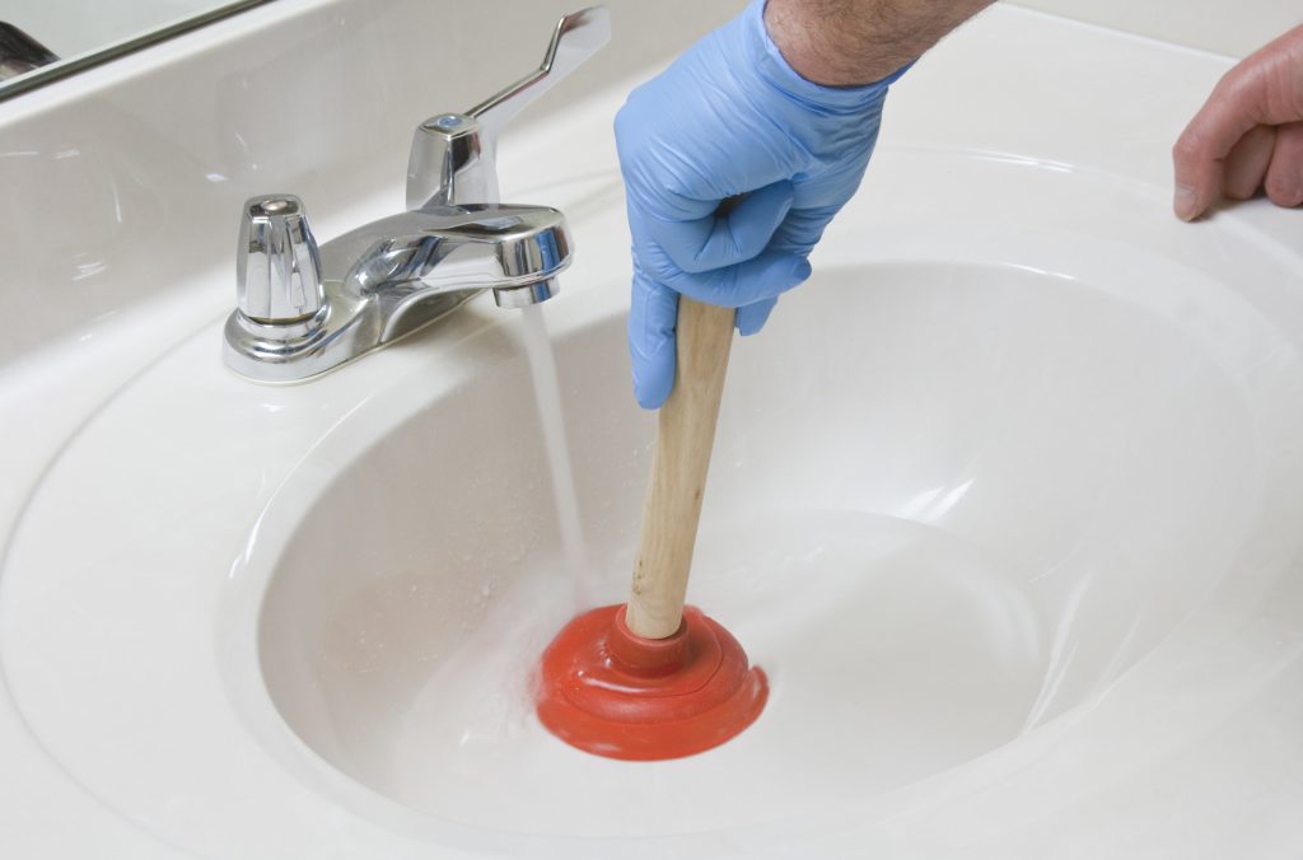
How wide is the faucet spout at pixel x=448, y=261, for grasping purposes? ~4.6 cm
how long the faucet spout at pixel x=448, y=261 in real life ~11.5 cm
Is the wooden plunger handle at pixel x=681, y=471's width bigger than 5 cm? Yes or no? no
Kindly provide the distance between the faucet handle at pixel x=278, y=262 and the faucet spout at pixel x=448, y=261. ~7.7 cm
Does the faucet handle at pixel x=278, y=262 surpass 2 cm in width? Yes or no? yes
Let me know the depth of the faucet spout at pixel x=448, y=261. ~95.7 cm
